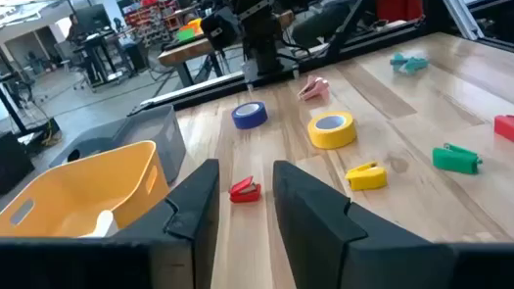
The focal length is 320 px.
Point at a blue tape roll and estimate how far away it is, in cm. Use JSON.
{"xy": [250, 117], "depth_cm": 56.5}
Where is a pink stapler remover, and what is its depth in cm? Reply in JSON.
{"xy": [317, 87], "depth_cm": 58.8}
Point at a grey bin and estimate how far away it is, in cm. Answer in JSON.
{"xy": [121, 131], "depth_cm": 60.1}
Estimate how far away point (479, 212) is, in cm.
26.8
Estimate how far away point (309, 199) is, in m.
0.07
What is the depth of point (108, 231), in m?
0.29
